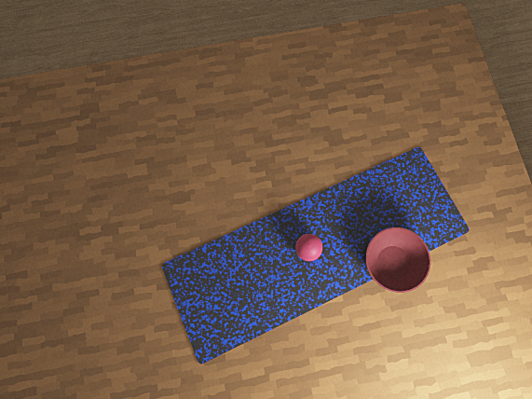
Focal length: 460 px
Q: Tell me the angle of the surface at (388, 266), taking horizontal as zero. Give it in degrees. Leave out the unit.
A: 0
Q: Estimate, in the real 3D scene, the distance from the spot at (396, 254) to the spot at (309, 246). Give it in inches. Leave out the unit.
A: 7.7
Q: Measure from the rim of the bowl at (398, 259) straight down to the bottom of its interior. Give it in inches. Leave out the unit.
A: 1.9
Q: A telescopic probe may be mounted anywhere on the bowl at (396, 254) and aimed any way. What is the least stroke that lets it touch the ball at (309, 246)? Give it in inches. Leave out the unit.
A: 3.6
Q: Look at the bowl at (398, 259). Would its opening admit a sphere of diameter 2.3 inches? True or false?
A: true
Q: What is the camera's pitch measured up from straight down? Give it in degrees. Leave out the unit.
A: 16
